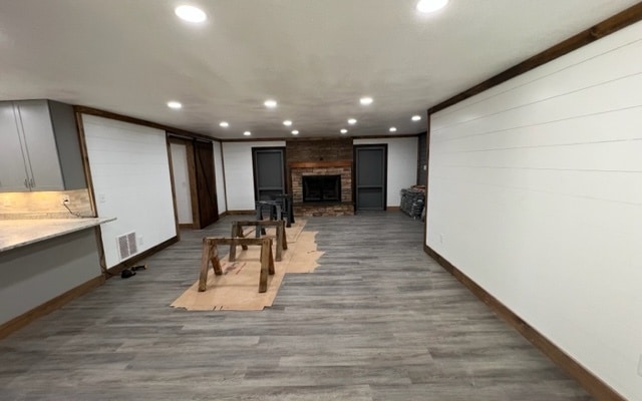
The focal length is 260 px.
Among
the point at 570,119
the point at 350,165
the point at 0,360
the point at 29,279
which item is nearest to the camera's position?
the point at 570,119

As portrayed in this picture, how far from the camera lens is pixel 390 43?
169cm

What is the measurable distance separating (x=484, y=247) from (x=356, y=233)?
286 cm

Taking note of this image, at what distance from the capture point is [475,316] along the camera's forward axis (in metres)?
2.45

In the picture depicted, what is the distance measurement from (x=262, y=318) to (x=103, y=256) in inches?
100

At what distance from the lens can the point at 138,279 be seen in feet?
11.3

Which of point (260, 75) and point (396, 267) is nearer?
point (260, 75)

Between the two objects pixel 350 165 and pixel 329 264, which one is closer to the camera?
pixel 329 264

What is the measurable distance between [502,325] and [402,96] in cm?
260

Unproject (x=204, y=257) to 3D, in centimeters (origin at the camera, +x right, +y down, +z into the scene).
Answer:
(-144, 70, 314)

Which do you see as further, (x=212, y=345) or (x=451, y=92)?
(x=451, y=92)

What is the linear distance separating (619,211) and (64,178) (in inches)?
194

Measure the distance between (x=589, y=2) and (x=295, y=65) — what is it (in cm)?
173

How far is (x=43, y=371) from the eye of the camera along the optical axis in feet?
6.26

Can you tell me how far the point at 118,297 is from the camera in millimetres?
2982

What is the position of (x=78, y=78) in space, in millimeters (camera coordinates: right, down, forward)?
(-2066, -1039, 2184)

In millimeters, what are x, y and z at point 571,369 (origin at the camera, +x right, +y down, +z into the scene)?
(1718, 1160, 1758)

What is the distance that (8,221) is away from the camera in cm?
319

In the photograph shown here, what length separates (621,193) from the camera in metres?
1.45

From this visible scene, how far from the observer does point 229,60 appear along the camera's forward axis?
190 centimetres

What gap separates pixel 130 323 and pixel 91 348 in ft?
1.12

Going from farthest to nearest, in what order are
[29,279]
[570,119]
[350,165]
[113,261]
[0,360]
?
[350,165], [113,261], [29,279], [0,360], [570,119]

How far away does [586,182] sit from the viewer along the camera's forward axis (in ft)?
5.38
